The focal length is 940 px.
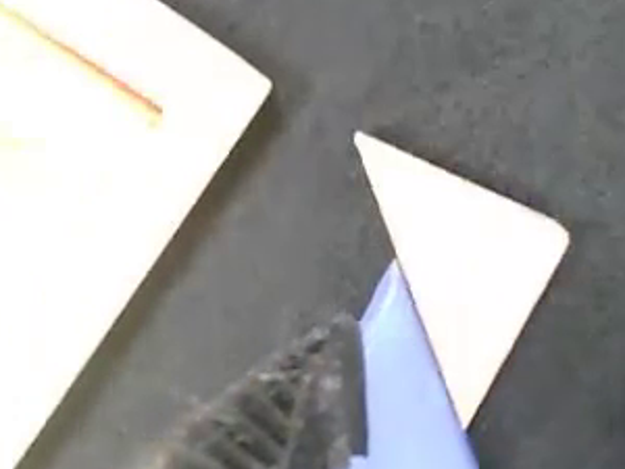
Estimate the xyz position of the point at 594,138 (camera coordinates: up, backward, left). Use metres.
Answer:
(0.015, -0.140, -0.043)

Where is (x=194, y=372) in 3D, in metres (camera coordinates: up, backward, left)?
(-0.022, -0.155, 0.019)

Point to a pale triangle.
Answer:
(465, 269)

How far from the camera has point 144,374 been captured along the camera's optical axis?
15.6cm

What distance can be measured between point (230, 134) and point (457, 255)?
38 mm

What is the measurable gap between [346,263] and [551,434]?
0.150 feet

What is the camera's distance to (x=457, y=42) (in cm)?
13.7

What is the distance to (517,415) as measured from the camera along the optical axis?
0.509 ft

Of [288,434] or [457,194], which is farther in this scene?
[457,194]

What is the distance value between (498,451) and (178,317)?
5.7 centimetres

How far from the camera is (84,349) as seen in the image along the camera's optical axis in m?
0.149

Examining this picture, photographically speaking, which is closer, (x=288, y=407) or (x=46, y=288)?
(x=288, y=407)

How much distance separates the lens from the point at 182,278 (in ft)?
0.493

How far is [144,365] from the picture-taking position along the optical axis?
0.155m

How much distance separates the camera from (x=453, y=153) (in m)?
0.142

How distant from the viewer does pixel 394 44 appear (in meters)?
0.137

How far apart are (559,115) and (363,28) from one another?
0.106 feet

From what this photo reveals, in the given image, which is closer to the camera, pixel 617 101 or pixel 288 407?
pixel 288 407
